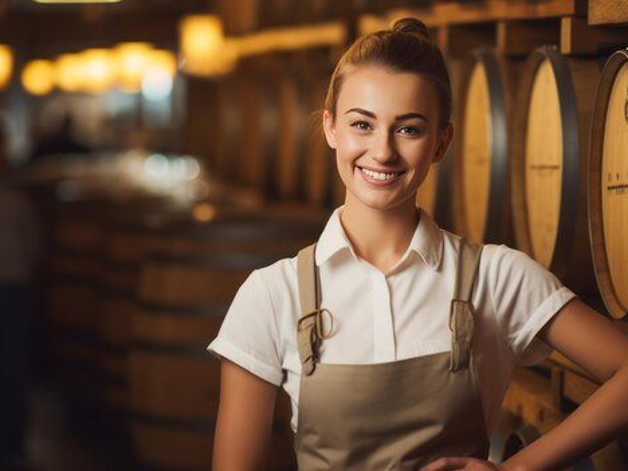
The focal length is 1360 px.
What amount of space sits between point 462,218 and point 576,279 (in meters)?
0.75

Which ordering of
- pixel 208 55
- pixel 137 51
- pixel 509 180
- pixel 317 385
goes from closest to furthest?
1. pixel 317 385
2. pixel 509 180
3. pixel 208 55
4. pixel 137 51

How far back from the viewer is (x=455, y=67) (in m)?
4.04

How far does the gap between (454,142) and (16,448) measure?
13.0ft

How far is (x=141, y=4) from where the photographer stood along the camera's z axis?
1902cm

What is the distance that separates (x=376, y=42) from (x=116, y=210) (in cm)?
580

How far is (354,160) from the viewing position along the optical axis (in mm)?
2345

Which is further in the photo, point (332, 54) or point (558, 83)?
point (332, 54)

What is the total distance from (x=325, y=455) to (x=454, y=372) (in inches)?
10.4

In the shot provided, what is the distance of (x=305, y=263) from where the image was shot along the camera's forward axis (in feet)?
7.90

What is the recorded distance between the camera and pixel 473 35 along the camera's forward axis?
13.8 ft

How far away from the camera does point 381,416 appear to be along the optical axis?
7.57ft

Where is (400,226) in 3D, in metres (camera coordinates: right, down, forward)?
(0.16, -0.02, 2.43)

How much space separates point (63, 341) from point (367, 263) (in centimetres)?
642

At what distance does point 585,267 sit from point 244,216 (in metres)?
2.80

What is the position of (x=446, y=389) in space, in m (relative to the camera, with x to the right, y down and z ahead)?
(0.23, 0.26, 2.32)

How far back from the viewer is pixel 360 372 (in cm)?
231

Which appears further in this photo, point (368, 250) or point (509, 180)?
point (509, 180)

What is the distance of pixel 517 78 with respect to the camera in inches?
149

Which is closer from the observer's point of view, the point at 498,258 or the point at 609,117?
the point at 498,258

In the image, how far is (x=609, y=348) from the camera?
2.35 m

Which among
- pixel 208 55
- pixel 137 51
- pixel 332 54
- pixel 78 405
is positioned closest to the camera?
pixel 332 54

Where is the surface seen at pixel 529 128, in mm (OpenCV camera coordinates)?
(561, -279, 3520)
